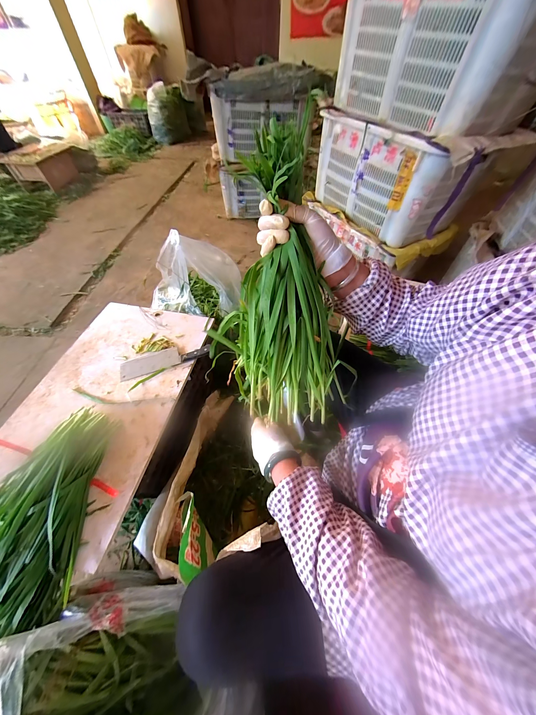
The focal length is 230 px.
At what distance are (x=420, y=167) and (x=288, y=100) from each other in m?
1.535

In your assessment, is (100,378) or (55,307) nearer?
(100,378)

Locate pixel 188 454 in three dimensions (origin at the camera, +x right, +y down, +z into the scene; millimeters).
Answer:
(-208, 253, 595)

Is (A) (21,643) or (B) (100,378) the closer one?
(A) (21,643)

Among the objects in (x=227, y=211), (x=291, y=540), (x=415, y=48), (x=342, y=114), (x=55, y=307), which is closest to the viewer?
(x=291, y=540)

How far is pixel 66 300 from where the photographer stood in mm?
1410

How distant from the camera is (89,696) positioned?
1.137ft

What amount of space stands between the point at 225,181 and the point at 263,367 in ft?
6.987

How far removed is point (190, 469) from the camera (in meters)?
0.583

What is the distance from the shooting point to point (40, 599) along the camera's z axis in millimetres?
407

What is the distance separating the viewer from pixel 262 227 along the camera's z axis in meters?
0.320

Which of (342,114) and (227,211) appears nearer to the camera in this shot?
(342,114)

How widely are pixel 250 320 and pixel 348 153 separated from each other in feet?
3.959

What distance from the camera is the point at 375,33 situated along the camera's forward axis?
2.966 feet

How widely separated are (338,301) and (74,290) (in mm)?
1821

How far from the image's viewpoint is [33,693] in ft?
1.105

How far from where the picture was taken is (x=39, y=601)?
0.404 m

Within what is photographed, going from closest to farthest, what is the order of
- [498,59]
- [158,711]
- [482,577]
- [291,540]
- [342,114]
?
1. [482,577]
2. [291,540]
3. [158,711]
4. [498,59]
5. [342,114]

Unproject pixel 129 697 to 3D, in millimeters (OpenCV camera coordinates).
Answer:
(-220, 541, 362)

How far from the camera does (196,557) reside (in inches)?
18.91

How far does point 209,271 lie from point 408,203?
33.33 inches

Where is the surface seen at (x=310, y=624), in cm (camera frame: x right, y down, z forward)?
(5.7, 35.9, 30.5)

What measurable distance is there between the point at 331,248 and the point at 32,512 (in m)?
0.719
